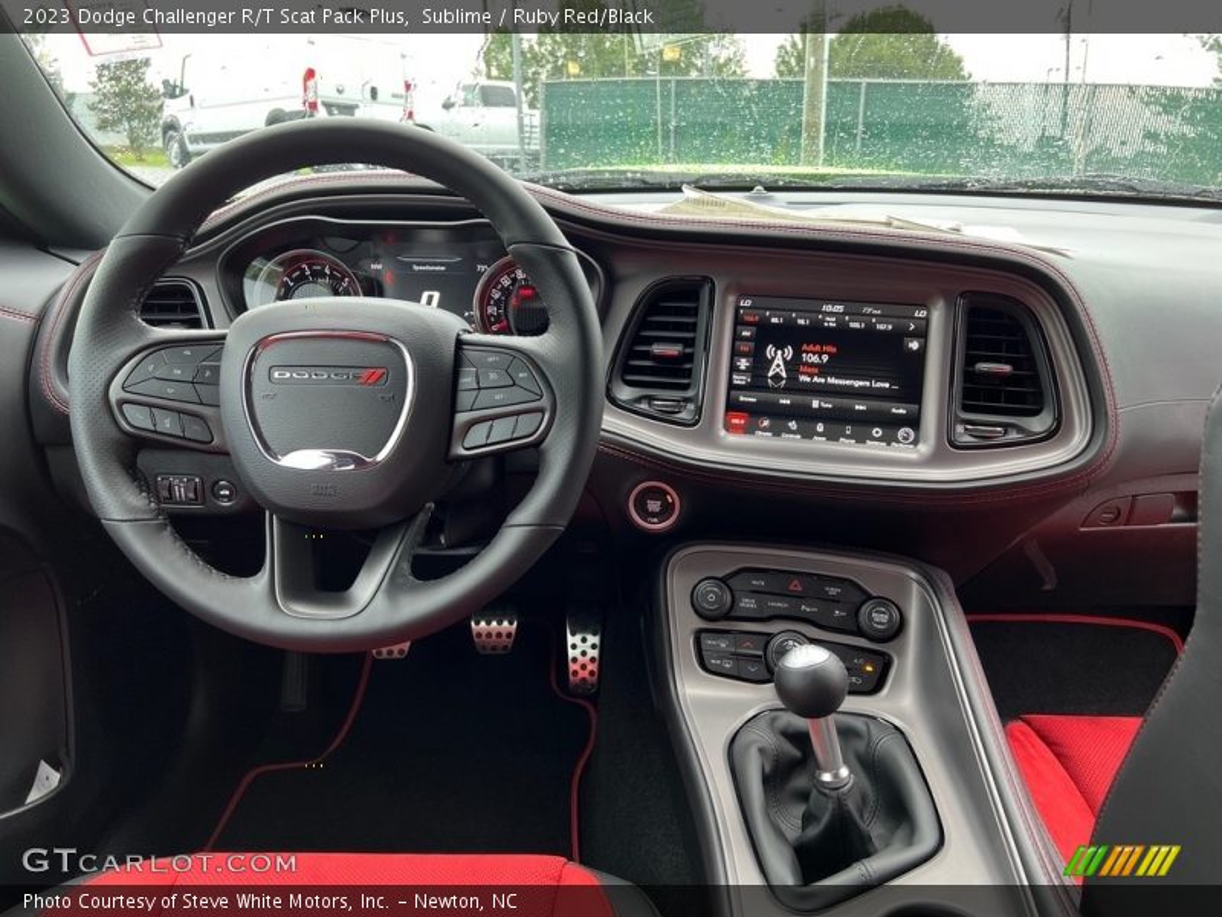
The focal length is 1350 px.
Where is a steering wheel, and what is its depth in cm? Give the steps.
Location: (335, 404)
Opposite edges: (74, 408), (601, 404)
Span in the image = sqrt((601 - 74)^2 + (408 - 404)^2) = 527 px
Physical span: about 37.0 cm
Distance = focal length * physical span / span in the image = 1350 * 37.0 / 527 = 94.8 cm
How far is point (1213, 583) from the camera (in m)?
0.791
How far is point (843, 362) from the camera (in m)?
1.176
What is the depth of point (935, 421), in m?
1.171
